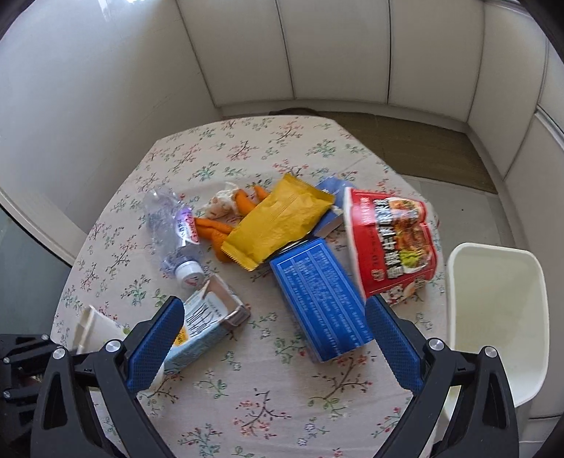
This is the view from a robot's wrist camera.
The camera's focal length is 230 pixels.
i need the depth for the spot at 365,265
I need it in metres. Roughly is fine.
Roughly 0.19 metres from the viewpoint.
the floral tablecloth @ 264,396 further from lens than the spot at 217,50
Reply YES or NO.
NO
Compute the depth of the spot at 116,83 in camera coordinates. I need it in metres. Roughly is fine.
The depth is 0.42 metres.
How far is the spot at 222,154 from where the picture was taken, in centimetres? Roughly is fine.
About 37 centimetres.
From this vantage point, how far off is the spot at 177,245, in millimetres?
I'd say 234 millimetres.
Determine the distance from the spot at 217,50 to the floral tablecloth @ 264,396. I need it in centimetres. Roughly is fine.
It's about 107 centimetres.
